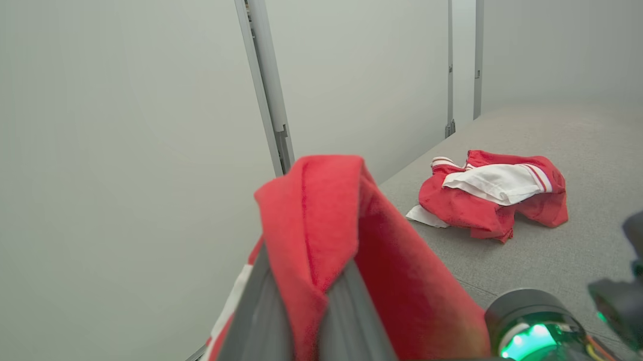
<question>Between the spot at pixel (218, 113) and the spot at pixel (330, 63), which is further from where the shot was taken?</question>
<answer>spot at pixel (330, 63)</answer>
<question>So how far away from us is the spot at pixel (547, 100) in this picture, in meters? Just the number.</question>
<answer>1.088</answer>
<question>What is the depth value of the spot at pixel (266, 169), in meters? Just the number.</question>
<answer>0.753</answer>
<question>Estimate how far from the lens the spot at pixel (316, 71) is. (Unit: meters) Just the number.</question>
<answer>0.810</answer>
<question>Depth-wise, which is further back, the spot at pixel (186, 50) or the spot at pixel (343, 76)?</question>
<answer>spot at pixel (343, 76)</answer>
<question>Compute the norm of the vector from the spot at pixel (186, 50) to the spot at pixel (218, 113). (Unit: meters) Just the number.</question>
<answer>0.135</answer>
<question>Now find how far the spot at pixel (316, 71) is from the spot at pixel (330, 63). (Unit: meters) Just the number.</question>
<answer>0.063</answer>
